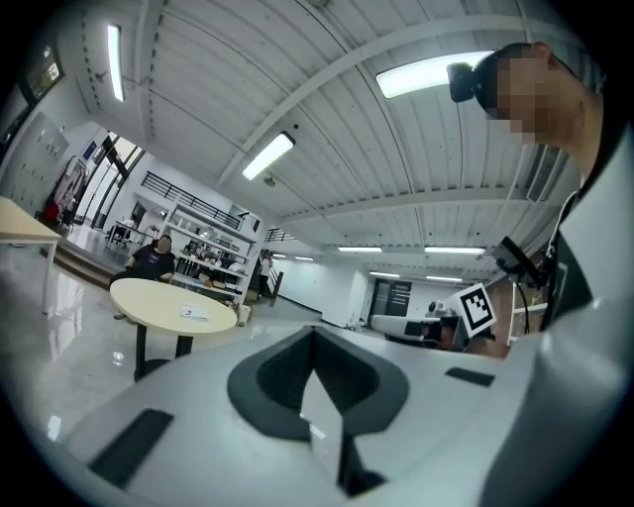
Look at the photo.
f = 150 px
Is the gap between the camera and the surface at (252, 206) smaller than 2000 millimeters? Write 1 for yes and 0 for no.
0
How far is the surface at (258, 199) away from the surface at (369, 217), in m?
2.618 meters
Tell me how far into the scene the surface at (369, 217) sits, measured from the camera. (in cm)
290.4 centimeters
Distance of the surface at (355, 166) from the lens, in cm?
183.2 centimeters
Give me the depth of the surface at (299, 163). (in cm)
204.8 centimeters
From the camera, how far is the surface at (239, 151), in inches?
71.3 inches
